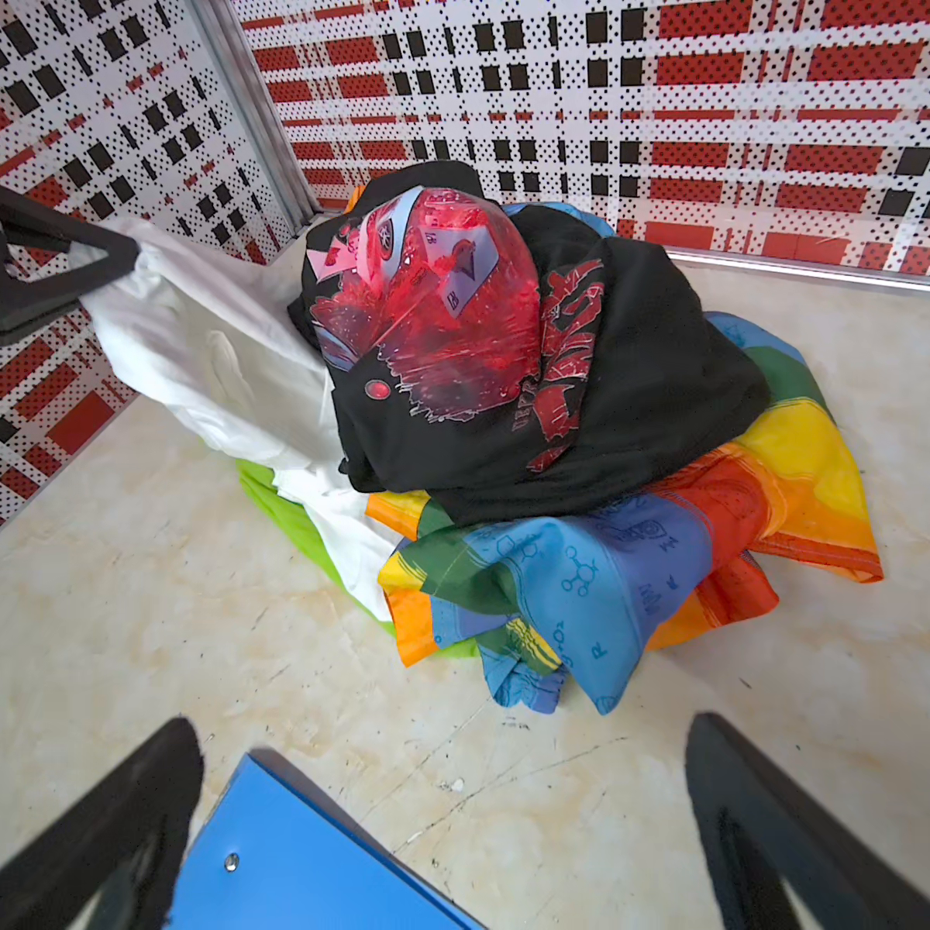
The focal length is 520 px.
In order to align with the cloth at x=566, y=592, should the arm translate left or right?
right
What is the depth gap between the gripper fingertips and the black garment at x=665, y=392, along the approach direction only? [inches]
7.0 in
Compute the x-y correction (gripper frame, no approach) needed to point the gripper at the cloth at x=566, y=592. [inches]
right: 2.2 in, then down: 2.8 in
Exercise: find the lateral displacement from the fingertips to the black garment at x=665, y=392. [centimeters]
right: 10.8 cm
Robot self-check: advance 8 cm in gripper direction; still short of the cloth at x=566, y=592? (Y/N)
Y
